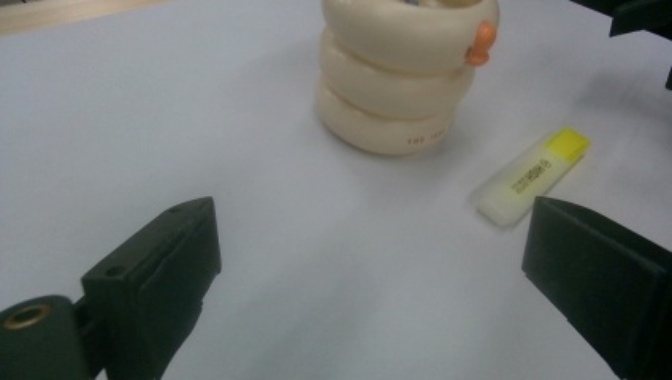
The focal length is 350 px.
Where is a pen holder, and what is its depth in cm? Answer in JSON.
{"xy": [401, 49], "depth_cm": 17.3}
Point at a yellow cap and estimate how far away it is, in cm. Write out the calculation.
Location: (568, 143)
Edge pixels: (553, 134), (582, 153)
Apparent size = √((582 - 553)² + (153 - 134)²) = 35 px
Real size ≈ 2.4 cm
Distance from the camera = focal length × real size / apparent size = 350 × 2.4 / 35 = 24.0 cm
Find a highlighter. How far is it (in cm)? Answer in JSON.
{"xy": [528, 178], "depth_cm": 22.3}
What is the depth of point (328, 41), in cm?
20.3
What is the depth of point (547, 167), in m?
0.233
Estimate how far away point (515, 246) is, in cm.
20.6
